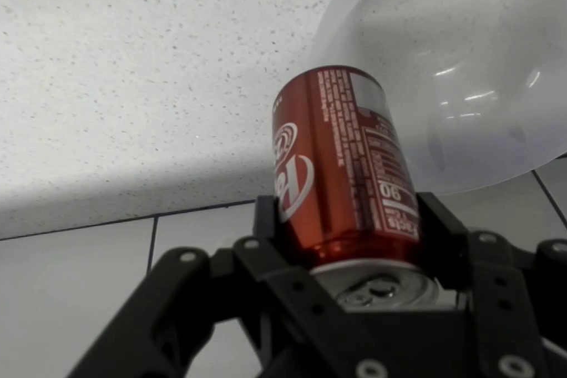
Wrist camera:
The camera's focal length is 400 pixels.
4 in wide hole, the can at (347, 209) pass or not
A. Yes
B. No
A.
